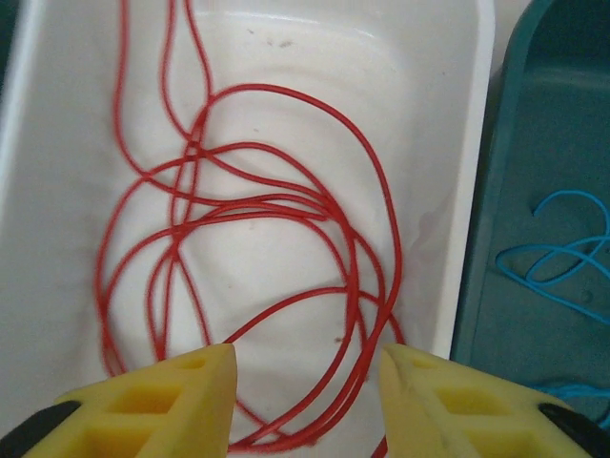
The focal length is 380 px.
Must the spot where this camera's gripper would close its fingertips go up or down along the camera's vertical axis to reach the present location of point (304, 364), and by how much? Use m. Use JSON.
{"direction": "down", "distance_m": 0.033}

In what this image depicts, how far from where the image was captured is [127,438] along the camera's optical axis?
6.0cm

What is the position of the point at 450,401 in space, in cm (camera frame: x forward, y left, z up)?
(7.2, -2.8, -3.3)

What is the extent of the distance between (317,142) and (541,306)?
135 mm

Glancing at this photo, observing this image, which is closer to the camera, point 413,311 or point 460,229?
point 460,229

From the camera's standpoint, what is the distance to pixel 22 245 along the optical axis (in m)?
0.14

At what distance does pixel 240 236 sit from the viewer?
0.19 meters

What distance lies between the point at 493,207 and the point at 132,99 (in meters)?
0.17

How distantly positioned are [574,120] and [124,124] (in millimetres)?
220

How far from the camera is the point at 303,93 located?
0.577 ft

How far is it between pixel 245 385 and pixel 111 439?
131mm

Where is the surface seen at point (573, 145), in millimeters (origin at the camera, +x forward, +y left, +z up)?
(181, -132, 41)

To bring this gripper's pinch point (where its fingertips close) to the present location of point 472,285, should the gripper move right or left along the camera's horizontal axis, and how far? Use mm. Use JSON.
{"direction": "right", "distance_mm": 53}

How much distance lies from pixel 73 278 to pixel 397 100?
0.17m

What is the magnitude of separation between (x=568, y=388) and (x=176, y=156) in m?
0.22

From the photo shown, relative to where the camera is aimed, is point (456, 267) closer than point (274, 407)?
Yes

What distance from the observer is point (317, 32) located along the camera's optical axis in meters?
0.19

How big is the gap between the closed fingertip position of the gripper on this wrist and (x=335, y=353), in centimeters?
9.3

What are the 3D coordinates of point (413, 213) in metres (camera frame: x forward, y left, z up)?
(0.163, -0.048, 0.007)

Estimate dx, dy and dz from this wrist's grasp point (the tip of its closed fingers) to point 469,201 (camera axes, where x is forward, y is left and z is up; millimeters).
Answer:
(28, -53, 43)

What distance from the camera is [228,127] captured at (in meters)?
0.19

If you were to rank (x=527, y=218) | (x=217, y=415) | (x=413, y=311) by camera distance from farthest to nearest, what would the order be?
1. (x=527, y=218)
2. (x=413, y=311)
3. (x=217, y=415)

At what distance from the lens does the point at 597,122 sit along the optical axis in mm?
181

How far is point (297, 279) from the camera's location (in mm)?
185

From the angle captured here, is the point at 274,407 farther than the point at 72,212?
Yes

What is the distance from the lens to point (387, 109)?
0.18 meters

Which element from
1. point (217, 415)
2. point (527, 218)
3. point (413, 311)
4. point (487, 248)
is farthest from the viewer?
point (527, 218)
